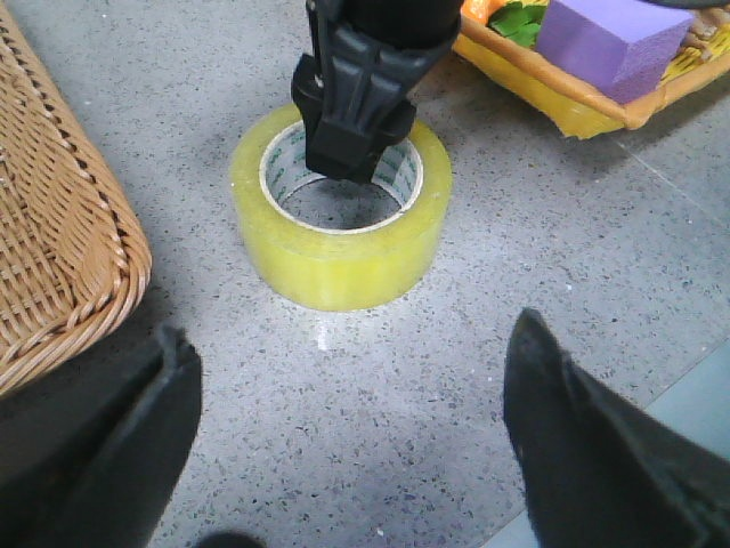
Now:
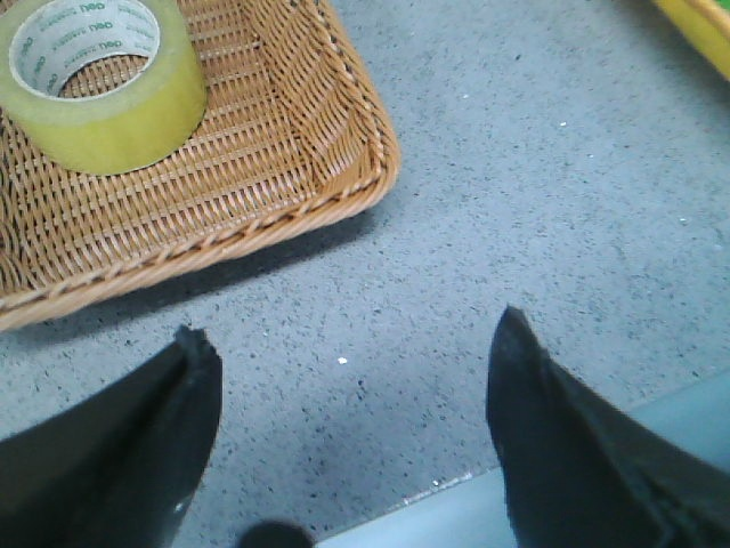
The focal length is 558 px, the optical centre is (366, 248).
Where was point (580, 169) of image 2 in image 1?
hidden
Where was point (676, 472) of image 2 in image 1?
on the gripper
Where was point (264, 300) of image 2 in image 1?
hidden
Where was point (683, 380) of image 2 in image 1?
hidden
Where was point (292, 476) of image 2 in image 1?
out of view
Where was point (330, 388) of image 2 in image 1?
out of view
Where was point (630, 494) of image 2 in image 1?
on the gripper
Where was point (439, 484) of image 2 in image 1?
out of view
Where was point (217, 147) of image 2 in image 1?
out of view
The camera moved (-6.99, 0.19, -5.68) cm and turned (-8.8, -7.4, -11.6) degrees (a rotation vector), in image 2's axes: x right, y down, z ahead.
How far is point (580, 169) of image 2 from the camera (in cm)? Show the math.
Match in image 1: hidden, so can't triangulate
Depth ≈ 36.4 cm
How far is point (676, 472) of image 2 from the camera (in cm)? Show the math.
Match in image 1: it moves with the camera, so can't triangulate
Depth ≈ 6.9 cm
